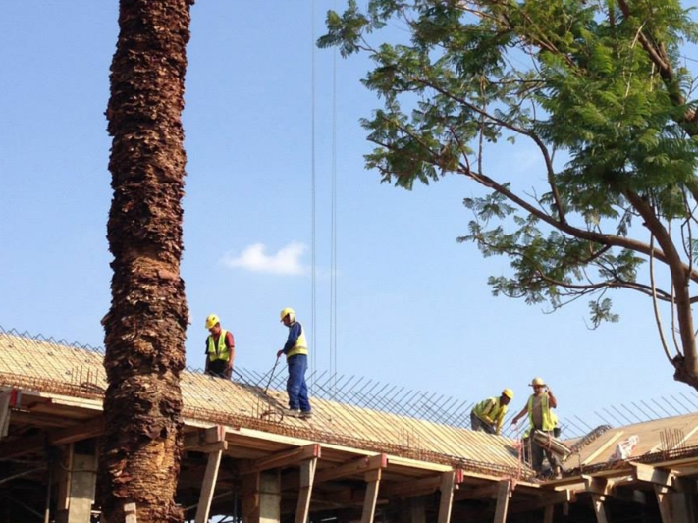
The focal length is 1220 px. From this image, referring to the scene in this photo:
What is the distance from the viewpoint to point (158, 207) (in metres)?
11.1

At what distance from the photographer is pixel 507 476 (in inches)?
857

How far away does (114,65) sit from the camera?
11829mm

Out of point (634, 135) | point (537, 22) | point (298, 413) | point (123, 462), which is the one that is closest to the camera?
point (123, 462)

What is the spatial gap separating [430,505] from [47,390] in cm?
897

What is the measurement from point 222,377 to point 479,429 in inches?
259

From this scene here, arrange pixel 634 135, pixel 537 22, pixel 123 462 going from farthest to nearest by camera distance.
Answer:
pixel 537 22, pixel 634 135, pixel 123 462

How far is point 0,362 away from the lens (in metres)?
18.2

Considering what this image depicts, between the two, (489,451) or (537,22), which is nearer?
(537,22)

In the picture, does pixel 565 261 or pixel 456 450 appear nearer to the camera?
pixel 565 261

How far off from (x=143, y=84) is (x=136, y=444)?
3.48m

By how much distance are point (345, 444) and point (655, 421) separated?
9.56 metres

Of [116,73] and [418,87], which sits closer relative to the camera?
[116,73]

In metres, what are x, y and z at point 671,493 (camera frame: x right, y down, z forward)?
(5.64, 4.06, 21.46)

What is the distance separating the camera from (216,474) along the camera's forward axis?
17.4 meters

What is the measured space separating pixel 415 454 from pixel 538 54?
831 cm

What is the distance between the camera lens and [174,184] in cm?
1140

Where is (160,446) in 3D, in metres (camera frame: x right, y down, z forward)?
(-1.62, 1.59, 10.47)

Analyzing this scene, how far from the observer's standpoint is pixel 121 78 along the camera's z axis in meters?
11.7

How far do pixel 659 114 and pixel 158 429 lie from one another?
19.8ft

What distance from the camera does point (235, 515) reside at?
1934cm

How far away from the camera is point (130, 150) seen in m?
11.3

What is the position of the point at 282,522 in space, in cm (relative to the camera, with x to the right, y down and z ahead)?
(-140, 546, 2553)
